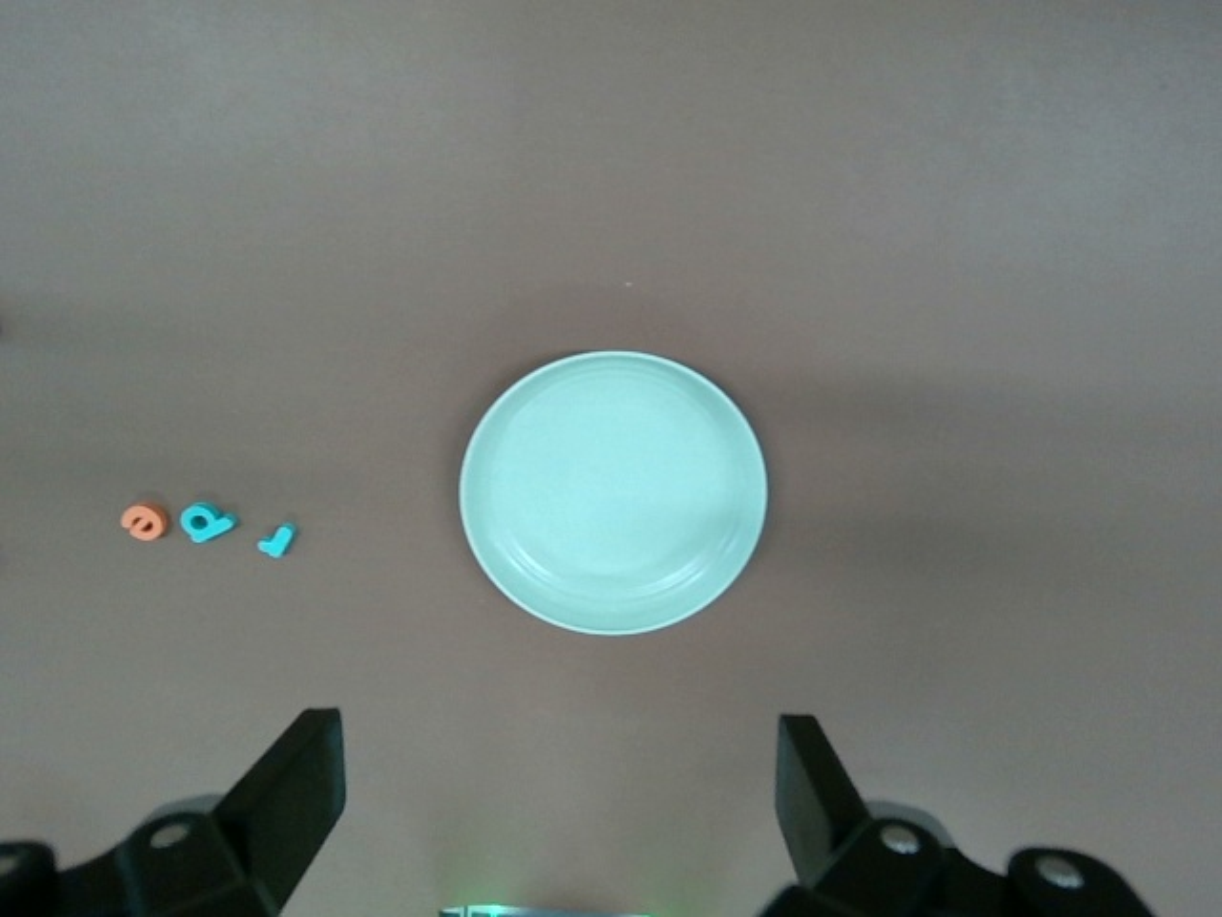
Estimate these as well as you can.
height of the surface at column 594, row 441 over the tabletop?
0 cm.

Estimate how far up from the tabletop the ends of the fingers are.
33 cm.

